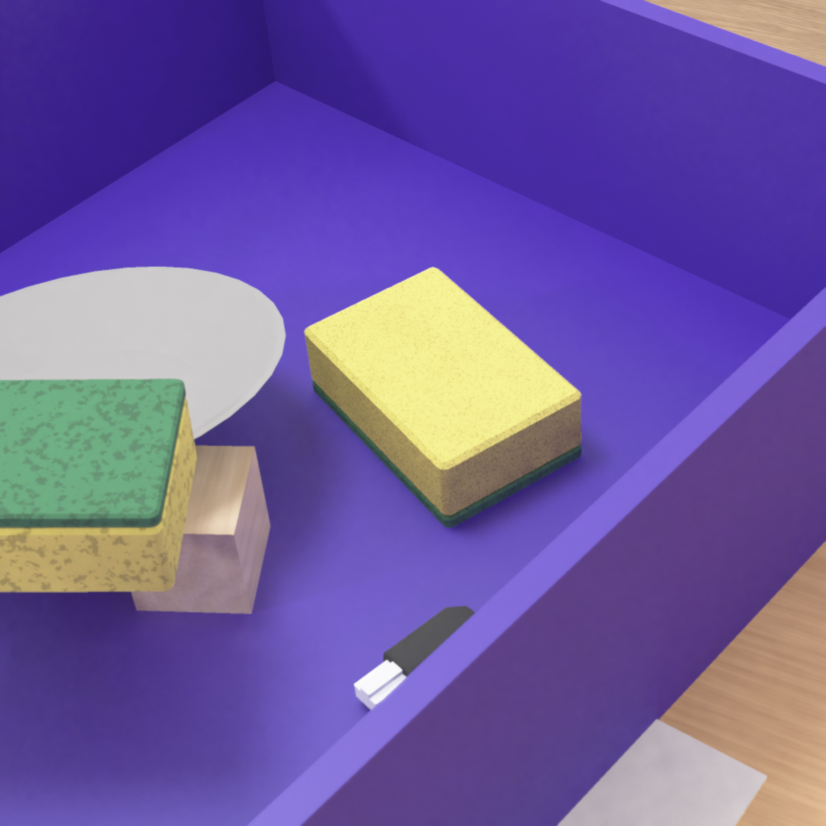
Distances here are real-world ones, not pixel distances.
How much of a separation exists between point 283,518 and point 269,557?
20mm

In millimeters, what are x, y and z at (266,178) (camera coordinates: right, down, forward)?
(-71, -114, 795)

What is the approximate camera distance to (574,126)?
71.8 cm

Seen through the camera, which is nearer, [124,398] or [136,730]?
[124,398]

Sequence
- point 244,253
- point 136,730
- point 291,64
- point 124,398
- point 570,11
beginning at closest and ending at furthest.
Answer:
point 124,398 → point 136,730 → point 570,11 → point 244,253 → point 291,64

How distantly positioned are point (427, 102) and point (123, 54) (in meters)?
0.144

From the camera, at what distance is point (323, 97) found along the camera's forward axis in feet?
2.740

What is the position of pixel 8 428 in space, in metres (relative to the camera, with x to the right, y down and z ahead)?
(-0.126, 0.005, 0.513)

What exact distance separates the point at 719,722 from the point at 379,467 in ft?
0.561

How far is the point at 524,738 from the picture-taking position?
0.477 metres

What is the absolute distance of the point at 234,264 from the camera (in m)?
0.748

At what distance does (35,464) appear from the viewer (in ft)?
1.641

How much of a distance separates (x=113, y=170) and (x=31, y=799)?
35.2 centimetres

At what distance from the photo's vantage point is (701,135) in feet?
2.192

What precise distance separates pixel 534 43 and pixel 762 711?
0.307 meters

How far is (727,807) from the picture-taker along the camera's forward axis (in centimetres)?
52.7

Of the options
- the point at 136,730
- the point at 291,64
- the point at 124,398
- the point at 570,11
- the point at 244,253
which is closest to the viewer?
the point at 124,398

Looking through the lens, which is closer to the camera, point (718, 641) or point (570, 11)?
point (718, 641)

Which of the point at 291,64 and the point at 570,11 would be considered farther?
the point at 291,64

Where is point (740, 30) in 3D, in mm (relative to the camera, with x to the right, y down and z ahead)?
(453, -528, 2274)

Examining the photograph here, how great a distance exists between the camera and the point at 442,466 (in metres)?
0.599

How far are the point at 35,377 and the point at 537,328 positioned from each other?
20.9 cm

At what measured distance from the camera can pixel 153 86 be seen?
79.4 cm
